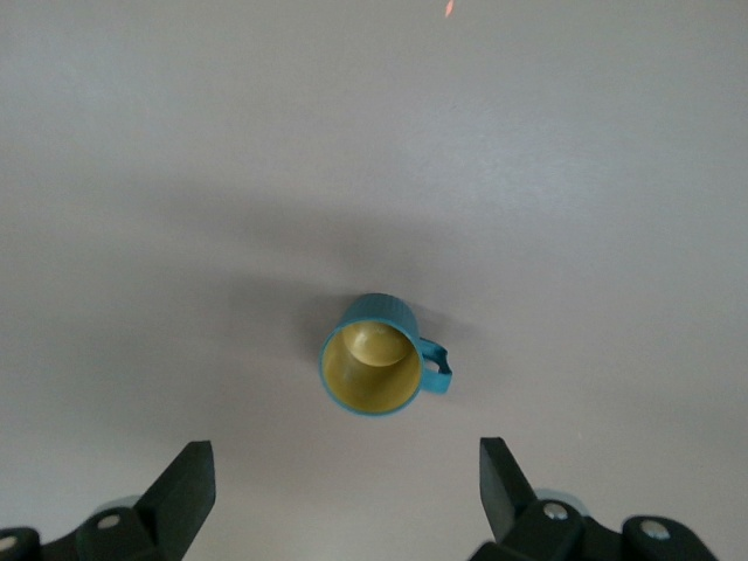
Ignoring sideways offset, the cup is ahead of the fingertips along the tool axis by 26.5 cm.
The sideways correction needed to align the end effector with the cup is 1.2 cm to the right.
